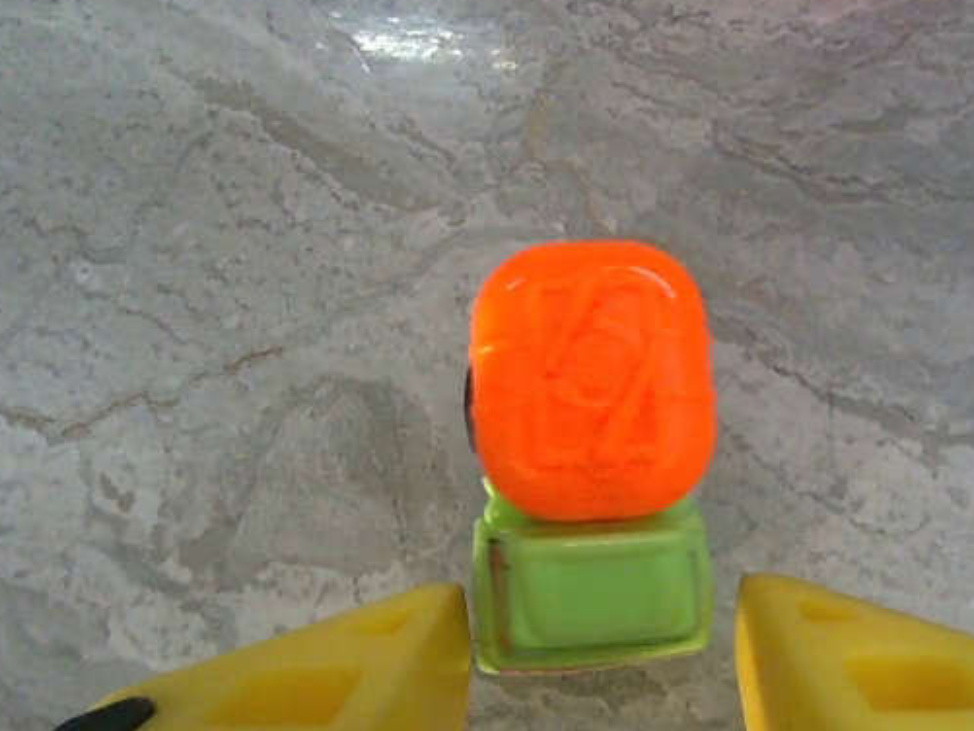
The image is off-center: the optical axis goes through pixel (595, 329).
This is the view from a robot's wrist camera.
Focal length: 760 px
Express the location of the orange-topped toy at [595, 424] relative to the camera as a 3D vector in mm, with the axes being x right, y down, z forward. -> (0, 9, 75)
